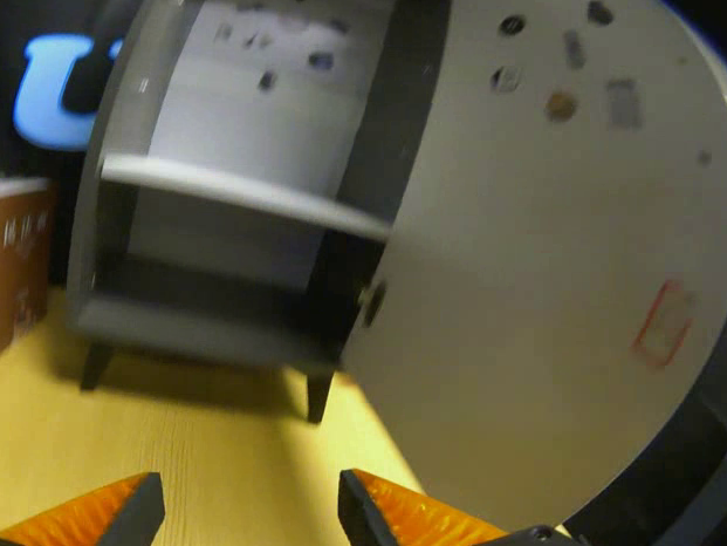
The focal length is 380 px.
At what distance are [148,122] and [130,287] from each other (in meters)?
0.298

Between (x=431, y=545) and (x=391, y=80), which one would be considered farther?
(x=391, y=80)

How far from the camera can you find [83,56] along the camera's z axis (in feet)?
1.616

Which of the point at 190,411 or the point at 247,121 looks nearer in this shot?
the point at 190,411

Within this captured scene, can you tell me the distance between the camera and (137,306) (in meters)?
0.418

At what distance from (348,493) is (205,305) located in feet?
1.455

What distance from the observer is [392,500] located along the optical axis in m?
0.109

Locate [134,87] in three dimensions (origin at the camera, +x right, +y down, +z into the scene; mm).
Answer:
(-242, -260, 329)

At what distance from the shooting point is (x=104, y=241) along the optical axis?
0.401m

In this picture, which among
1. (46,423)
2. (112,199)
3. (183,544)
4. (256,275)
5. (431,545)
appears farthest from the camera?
(256,275)

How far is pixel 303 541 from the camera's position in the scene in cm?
29.6

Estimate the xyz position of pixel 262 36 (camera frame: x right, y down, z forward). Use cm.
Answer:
(-14.1, -51.1, 56.2)

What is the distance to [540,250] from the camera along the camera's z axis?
0.260 meters

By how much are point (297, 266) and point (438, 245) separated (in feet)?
1.312

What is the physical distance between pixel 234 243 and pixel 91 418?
430mm

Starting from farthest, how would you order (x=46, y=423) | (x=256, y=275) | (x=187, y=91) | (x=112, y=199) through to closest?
(x=256, y=275) → (x=187, y=91) → (x=112, y=199) → (x=46, y=423)

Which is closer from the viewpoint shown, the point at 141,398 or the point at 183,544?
the point at 183,544

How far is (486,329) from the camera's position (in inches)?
11.28

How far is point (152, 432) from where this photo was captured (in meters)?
0.357

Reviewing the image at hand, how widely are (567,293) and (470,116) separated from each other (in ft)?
0.779

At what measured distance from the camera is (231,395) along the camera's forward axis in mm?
502

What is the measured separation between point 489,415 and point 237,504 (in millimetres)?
281

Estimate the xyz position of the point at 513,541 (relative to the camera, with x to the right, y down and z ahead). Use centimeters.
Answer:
(4.9, 7.7, 7.1)
